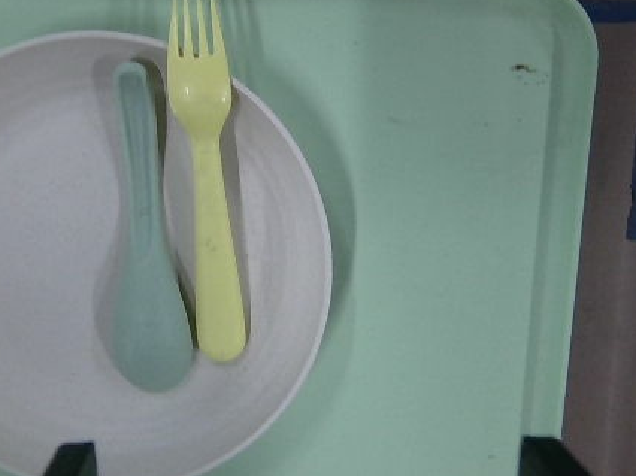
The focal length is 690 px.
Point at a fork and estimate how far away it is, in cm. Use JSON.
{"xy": [197, 72], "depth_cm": 27.7}
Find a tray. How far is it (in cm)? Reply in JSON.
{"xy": [433, 94], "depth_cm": 31.1}
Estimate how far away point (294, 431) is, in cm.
33.0
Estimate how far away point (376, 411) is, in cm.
32.9
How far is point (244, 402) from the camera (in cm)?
32.1
